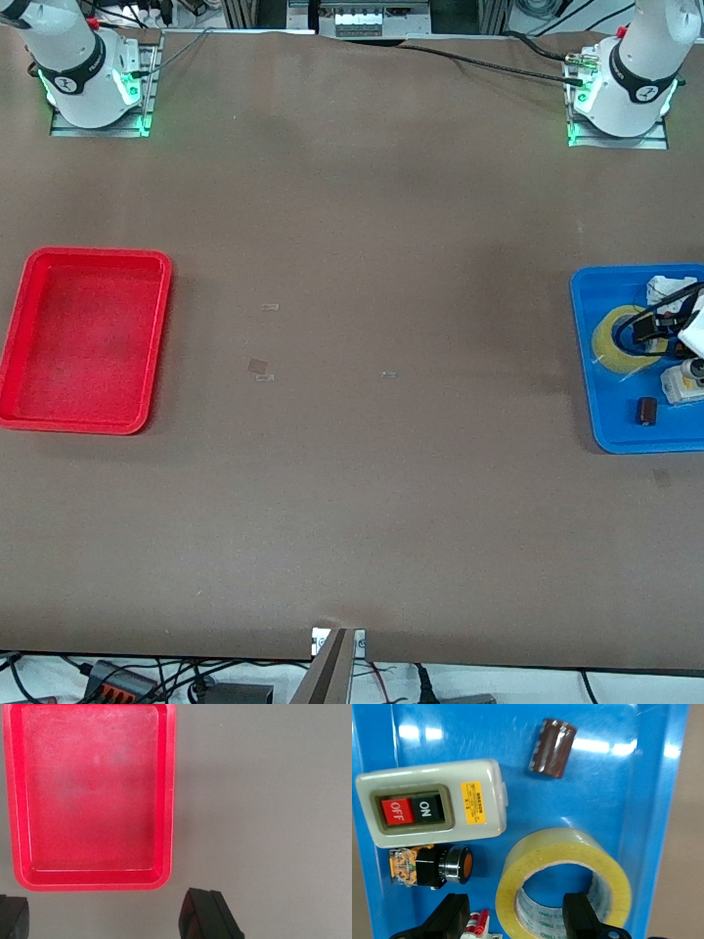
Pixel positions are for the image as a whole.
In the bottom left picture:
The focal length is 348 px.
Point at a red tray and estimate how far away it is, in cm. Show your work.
Pixel: (91, 788)
Opposite edges: (7, 789), (174, 789)
Size in the image = 174 − 7 = 167 px
Physical size ≈ 26.4 cm
Depth = focal length × physical size ÷ size in the image = 348 × 26.4 ÷ 167 = 55.0 cm
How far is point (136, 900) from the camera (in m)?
0.627
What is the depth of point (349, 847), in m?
0.618
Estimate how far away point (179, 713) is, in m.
0.558
